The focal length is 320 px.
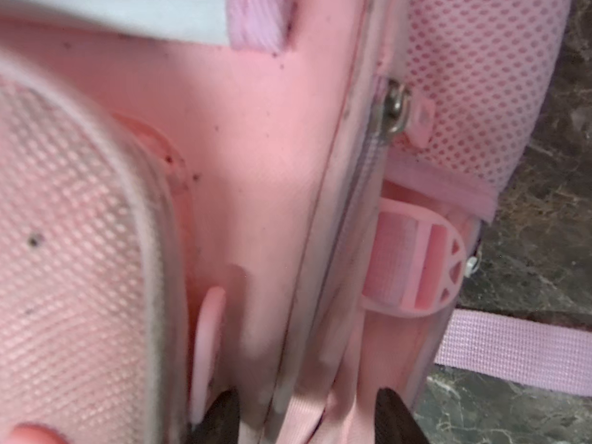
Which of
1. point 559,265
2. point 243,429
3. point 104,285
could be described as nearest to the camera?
point 104,285

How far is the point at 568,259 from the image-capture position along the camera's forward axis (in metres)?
0.141

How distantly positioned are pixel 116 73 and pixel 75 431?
0.071 meters

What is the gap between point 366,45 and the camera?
0.219 ft

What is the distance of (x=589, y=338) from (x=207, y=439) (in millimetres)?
166

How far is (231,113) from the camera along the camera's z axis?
0.229 ft

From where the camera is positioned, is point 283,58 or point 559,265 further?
point 559,265

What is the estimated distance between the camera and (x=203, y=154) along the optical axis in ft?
0.237

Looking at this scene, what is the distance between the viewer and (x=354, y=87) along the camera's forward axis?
0.068m

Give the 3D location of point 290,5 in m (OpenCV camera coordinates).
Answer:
(-0.001, -0.040, 0.063)

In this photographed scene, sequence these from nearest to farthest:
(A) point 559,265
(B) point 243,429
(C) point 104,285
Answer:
(C) point 104,285
(B) point 243,429
(A) point 559,265

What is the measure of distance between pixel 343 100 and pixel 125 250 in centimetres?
5.2

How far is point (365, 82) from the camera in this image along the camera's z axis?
0.223 ft

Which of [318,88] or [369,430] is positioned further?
[369,430]

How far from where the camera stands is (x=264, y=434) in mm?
88

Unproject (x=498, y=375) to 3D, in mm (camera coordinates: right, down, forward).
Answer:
(93, 66, 147)

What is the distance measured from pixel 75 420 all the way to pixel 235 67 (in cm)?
7.8

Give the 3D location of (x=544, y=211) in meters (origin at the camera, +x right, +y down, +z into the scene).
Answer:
(0.111, -0.004, 0.142)

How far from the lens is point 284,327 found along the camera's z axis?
0.080 metres

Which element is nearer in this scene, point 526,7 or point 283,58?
point 283,58

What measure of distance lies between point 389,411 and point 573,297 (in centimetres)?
12.2

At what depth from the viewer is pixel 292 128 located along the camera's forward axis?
70 millimetres
